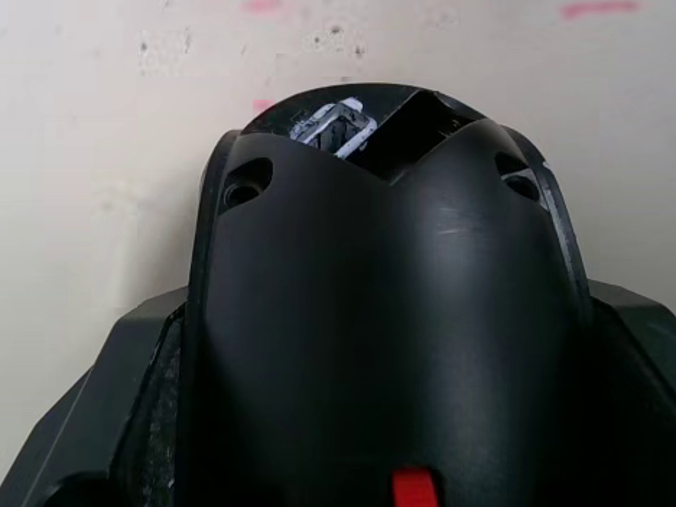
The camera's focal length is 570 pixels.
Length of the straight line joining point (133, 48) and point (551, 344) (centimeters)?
12.0
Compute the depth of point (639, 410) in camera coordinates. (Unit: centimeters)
7.0
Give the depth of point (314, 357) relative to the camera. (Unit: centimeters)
7.5
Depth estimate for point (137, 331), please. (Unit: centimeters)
7.5
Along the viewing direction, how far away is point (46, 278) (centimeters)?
10.7
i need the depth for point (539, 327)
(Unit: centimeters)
7.9
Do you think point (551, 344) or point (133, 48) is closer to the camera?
point (551, 344)
